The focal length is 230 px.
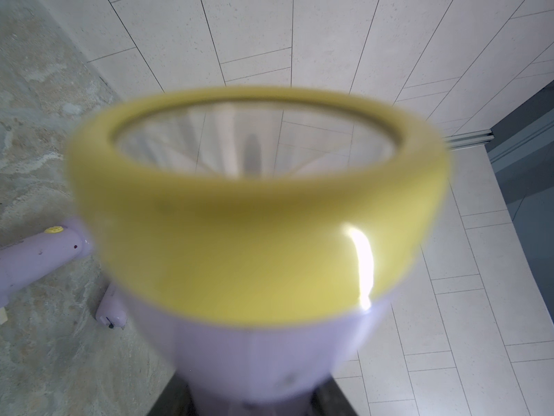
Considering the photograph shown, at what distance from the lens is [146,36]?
353mm

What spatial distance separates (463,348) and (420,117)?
58.8cm

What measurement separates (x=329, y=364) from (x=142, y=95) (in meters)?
0.514

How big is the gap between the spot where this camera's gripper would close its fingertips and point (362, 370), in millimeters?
702

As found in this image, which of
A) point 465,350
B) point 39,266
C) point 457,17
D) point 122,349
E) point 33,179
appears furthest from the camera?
point 465,350

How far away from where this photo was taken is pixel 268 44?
406 millimetres

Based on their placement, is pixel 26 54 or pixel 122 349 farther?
pixel 122 349

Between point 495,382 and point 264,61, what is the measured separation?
915mm

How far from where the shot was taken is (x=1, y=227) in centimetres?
18.5

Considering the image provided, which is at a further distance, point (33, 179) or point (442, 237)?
point (442, 237)

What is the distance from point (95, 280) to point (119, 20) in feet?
1.138

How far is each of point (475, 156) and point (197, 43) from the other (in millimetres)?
869

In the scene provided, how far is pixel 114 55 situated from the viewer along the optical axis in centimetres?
36.2

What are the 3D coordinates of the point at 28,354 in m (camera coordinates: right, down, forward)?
(-0.234, 0.129, 0.188)

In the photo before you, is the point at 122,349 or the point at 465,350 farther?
the point at 465,350

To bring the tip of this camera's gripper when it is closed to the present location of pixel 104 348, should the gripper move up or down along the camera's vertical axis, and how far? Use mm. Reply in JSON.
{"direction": "down", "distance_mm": 119}

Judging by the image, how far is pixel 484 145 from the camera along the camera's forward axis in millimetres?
820

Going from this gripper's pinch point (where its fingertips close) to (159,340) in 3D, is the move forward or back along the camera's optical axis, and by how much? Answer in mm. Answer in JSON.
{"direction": "back", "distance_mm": 23}

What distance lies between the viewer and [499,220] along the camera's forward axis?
76.1 cm

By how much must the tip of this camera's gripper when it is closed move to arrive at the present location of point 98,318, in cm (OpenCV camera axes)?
(-21.7, 7.7, 17.6)

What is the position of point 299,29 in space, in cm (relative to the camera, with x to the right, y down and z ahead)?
(3.3, -26.9, 39.6)

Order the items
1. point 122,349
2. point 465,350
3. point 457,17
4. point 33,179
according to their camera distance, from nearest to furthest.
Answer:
point 33,179 → point 122,349 → point 457,17 → point 465,350

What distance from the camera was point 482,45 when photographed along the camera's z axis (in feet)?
1.621

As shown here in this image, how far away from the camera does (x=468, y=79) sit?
57.1 cm

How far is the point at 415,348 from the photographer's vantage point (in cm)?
66.2

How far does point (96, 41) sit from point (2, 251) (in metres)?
0.324

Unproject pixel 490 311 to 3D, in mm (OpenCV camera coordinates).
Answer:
(579, 265, 693)
